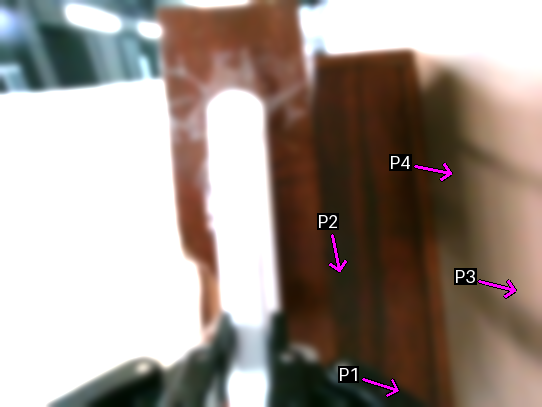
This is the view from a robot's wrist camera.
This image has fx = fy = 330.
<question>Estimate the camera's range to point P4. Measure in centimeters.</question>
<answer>24.5 cm.</answer>
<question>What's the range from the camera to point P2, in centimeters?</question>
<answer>28.0 cm.</answer>
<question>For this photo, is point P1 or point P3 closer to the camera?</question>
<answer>Point P1.</answer>
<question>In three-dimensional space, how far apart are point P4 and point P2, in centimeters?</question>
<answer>11.6 cm.</answer>
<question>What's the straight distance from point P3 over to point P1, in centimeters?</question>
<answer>13.7 cm.</answer>
